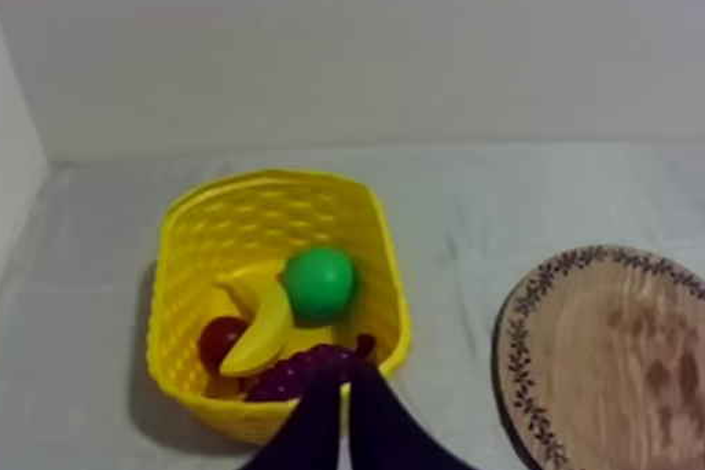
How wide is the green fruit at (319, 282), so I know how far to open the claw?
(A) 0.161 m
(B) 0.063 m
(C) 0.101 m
(B)
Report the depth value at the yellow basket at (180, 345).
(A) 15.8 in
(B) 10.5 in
(A)
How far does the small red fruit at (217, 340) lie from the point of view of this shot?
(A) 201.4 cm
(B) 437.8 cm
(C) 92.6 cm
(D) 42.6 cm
(D)
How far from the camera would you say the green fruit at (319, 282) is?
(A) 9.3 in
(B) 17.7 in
(B)
